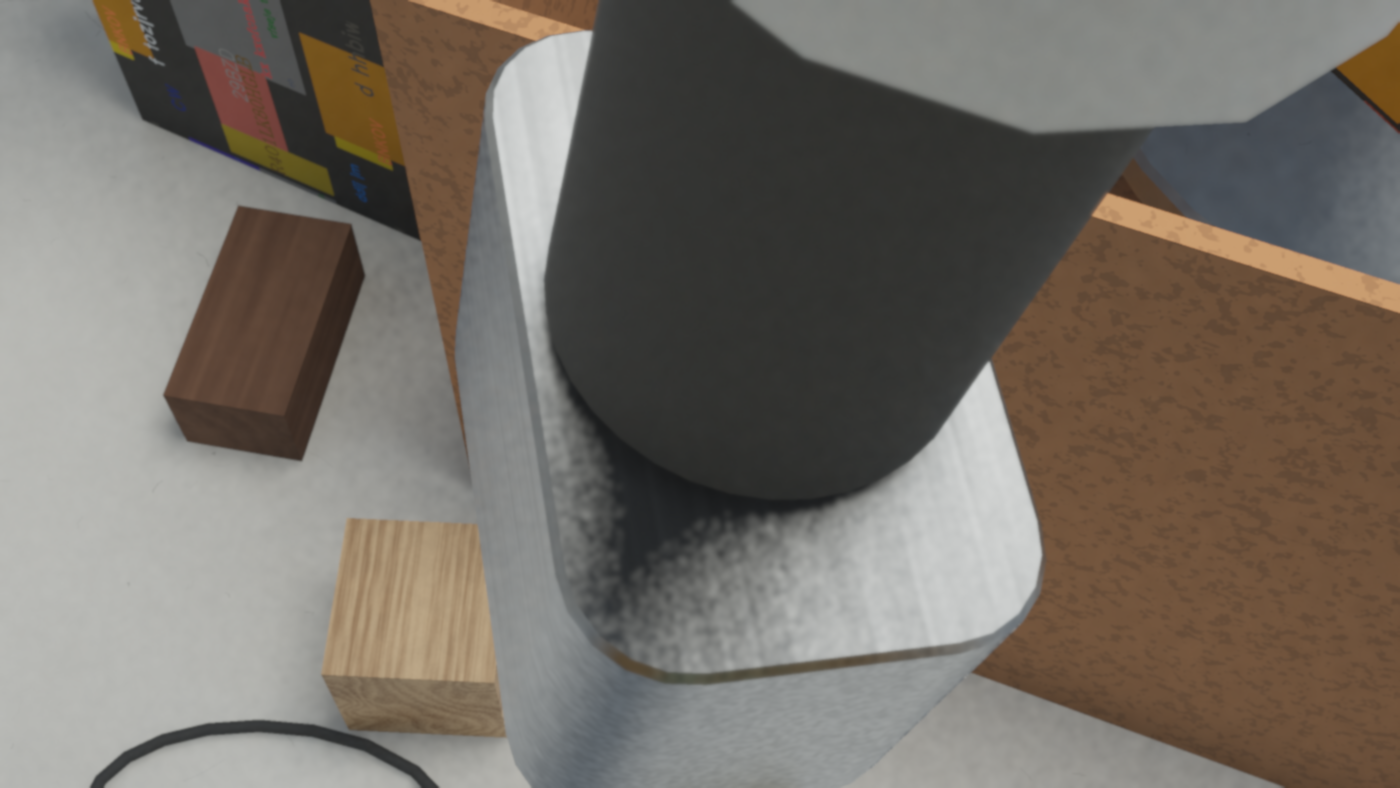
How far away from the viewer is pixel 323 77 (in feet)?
1.646

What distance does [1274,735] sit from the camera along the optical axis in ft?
1.463

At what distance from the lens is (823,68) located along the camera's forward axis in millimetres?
116

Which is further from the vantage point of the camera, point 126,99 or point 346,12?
point 126,99

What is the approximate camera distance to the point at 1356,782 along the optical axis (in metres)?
0.451

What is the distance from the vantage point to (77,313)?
0.541m

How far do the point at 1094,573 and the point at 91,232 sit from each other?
13.90 inches

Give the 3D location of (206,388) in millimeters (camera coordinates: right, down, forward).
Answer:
(-148, -2, 494)

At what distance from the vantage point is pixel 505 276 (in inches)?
7.34

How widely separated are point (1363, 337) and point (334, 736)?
11.87 inches

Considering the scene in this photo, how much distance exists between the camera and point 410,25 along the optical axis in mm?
327

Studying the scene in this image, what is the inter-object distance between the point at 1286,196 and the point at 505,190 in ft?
1.131

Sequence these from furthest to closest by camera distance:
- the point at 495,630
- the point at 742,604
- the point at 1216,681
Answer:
the point at 1216,681 → the point at 495,630 → the point at 742,604

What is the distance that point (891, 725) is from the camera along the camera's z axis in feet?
0.641

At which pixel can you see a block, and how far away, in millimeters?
[267,333], 505 millimeters

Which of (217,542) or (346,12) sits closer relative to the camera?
(346,12)

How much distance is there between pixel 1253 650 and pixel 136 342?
1.164 ft

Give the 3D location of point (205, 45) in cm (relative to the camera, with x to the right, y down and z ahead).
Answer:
(-15.6, -11.0, 51.9)
